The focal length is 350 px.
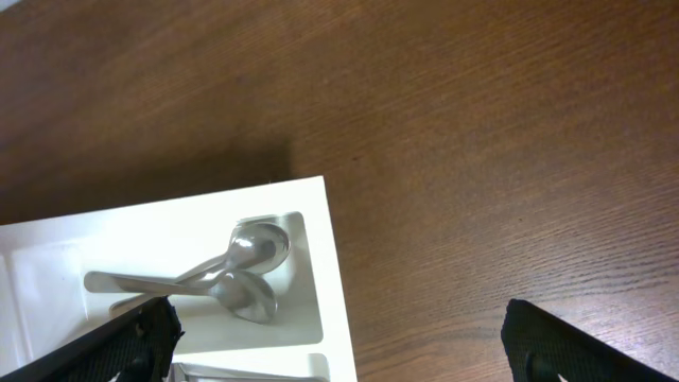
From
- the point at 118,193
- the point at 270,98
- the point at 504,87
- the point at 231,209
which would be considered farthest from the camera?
the point at 118,193

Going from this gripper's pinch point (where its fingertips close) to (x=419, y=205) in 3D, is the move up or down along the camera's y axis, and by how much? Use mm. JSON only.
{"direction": "up", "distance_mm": 22}

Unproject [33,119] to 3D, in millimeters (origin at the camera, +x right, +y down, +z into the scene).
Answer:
(-281, -65, 316)

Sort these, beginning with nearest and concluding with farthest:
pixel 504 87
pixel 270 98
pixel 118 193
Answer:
1. pixel 504 87
2. pixel 270 98
3. pixel 118 193

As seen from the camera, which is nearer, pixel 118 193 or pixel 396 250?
pixel 396 250

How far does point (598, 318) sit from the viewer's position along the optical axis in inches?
10.15

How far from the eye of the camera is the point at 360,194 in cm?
27.8

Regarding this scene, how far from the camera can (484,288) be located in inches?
10.57

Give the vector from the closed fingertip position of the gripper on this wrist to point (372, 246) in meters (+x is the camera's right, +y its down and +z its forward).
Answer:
(0.030, 0.011, 0.184)

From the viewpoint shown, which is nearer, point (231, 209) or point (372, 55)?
point (231, 209)

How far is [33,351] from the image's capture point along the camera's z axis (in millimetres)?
284

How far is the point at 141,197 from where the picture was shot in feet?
1.001

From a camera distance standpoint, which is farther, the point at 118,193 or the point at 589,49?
the point at 118,193

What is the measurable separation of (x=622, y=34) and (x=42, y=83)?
0.482 metres

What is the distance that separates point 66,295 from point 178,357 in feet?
0.421

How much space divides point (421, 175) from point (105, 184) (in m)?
0.279

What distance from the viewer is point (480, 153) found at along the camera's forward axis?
26.4 cm

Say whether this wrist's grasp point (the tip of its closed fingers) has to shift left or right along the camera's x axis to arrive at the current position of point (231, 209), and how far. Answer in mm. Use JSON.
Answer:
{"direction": "left", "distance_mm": 72}

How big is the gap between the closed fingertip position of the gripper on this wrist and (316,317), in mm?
172

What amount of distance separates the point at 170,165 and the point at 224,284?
11.4 cm

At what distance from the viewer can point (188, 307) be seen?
29.9 centimetres

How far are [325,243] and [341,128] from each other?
98 millimetres

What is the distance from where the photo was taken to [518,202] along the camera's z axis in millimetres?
262

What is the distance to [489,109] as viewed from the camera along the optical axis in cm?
26.2

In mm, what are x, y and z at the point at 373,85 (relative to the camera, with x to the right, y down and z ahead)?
(30, -83, 273)

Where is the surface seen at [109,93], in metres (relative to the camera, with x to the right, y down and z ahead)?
(-0.202, -0.086, 0.305)

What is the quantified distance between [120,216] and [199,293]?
0.092 metres
